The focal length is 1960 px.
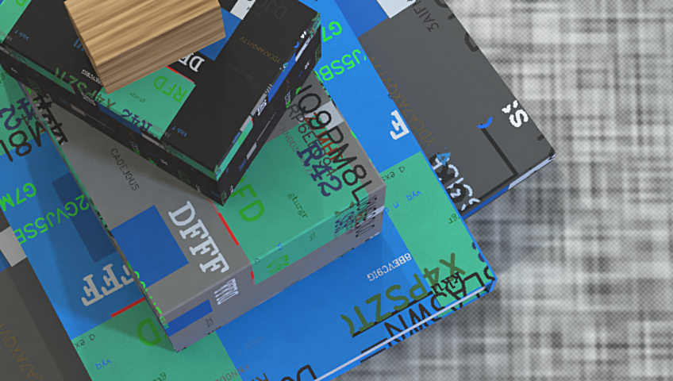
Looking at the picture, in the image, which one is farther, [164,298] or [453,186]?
[453,186]

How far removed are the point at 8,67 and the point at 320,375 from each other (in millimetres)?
172

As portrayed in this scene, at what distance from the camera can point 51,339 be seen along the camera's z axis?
784 mm

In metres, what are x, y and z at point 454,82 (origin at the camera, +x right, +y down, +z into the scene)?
(0.049, -0.045, 0.810)

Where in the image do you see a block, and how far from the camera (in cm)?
(142, 34), 61.9 cm

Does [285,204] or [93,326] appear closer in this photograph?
[285,204]

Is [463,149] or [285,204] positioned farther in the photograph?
[463,149]

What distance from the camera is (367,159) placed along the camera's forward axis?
0.694m

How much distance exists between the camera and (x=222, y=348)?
0.758 metres

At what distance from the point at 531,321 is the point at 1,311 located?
0.704 ft

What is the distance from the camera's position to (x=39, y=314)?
787 mm

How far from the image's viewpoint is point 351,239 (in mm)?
747

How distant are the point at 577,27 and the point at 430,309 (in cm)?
14.9

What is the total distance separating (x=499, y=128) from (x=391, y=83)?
0.048 m

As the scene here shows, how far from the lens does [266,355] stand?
757 millimetres

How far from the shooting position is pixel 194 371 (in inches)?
29.76

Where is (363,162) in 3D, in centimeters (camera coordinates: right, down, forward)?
(1.0, -1.0, 69.4)

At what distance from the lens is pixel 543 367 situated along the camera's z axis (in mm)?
796
